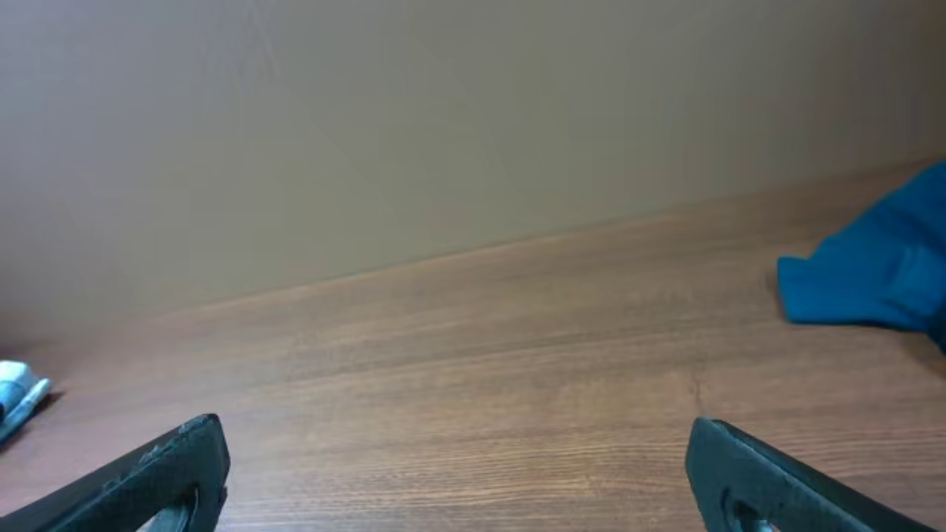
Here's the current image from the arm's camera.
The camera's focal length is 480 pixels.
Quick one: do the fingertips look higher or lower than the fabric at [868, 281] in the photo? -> Lower.
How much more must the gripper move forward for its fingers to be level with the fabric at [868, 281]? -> 26.0 cm.
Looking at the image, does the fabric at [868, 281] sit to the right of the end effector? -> Yep.
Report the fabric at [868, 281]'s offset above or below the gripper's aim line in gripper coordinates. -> Down by 9.4 cm.
